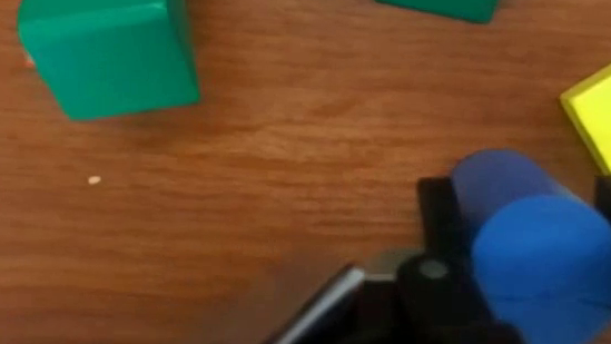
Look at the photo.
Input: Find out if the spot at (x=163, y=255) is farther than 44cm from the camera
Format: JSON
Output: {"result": false}
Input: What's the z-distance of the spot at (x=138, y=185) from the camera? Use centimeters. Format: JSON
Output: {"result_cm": 22.8}
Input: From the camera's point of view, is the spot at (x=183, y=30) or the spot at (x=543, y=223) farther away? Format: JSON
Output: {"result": "spot at (x=183, y=30)"}
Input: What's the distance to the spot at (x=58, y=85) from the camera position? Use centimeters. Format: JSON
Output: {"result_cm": 18.2}
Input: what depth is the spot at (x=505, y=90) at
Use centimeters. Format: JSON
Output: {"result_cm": 20.9}
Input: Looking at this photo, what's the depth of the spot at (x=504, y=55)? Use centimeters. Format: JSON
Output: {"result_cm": 20.8}
